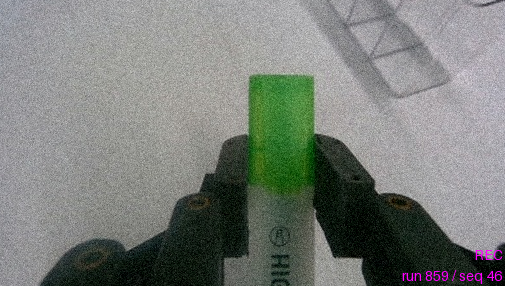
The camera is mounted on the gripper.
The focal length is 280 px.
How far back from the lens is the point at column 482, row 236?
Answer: 18.1 cm.
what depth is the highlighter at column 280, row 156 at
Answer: 9.2 cm.
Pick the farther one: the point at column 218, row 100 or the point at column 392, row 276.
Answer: The point at column 218, row 100.
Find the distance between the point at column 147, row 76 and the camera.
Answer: 22.5 cm.
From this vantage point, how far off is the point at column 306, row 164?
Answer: 9.2 cm.
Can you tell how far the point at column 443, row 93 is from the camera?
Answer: 22.7 cm.
